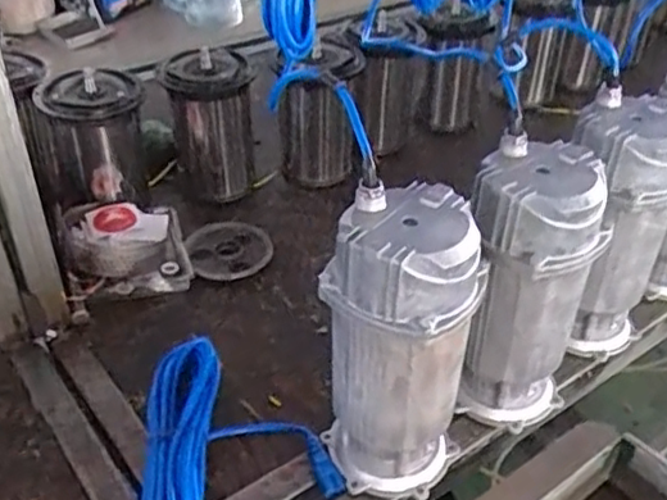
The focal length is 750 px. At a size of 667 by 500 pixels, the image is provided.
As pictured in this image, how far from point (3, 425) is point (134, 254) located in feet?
0.882

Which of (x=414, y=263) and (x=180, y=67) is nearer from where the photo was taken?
(x=414, y=263)

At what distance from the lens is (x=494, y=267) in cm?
70.5

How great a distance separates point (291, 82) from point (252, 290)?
1.014ft

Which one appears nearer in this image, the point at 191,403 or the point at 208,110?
the point at 191,403

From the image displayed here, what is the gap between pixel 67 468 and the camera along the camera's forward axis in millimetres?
777

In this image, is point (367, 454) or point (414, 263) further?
point (367, 454)

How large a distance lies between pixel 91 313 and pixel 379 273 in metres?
0.487

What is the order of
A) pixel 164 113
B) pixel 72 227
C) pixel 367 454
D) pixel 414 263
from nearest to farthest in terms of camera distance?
pixel 414 263 → pixel 367 454 → pixel 72 227 → pixel 164 113

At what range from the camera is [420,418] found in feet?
2.268

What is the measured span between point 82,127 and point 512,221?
1.944ft

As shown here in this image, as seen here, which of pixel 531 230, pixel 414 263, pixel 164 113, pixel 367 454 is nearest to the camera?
pixel 414 263

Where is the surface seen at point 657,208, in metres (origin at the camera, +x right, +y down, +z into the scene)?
(0.345, -0.044, 0.798)

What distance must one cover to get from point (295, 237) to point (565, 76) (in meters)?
0.755

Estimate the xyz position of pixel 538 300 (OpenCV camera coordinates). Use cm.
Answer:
(19.4, 4.8, 71.1)

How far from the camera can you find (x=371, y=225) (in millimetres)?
633

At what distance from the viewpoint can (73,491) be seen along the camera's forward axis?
2.474 ft

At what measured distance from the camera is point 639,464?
830 millimetres

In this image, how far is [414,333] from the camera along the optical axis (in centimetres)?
61.2

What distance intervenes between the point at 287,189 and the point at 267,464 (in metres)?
0.518

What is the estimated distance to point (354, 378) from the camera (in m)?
0.676

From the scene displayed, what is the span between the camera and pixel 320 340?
915mm

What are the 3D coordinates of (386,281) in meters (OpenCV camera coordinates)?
(0.042, 0.025, 0.598)
